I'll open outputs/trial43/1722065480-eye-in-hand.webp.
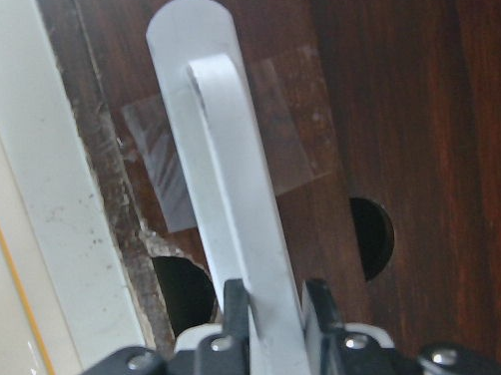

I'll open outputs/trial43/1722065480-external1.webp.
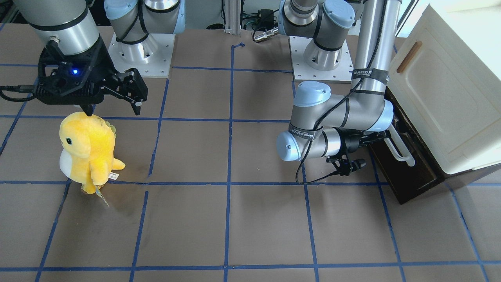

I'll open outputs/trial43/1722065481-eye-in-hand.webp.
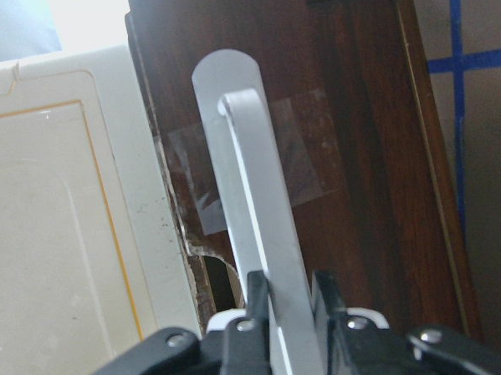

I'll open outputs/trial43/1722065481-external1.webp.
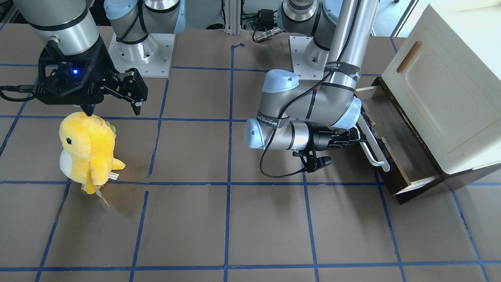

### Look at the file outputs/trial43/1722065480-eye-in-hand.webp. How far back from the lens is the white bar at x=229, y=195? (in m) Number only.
0.142

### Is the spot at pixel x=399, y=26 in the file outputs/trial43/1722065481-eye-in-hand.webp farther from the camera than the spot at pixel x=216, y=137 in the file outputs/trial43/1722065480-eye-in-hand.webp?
Yes

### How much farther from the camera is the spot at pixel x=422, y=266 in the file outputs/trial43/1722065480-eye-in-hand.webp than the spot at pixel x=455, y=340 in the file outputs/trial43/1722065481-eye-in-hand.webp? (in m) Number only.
0.105

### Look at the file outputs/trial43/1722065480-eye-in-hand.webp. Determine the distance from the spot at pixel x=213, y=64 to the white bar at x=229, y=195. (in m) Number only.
0.040

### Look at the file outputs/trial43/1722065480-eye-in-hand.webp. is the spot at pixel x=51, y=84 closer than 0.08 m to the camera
No

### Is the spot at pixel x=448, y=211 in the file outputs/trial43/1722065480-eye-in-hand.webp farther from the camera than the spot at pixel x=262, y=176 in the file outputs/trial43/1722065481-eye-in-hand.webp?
Yes

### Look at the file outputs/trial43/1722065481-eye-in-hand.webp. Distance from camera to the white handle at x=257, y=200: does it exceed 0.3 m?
No

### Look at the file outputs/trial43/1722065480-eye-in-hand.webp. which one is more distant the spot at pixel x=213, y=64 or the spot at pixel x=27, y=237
spot at pixel x=27, y=237

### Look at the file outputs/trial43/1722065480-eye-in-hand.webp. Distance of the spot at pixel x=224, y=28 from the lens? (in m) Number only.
0.157

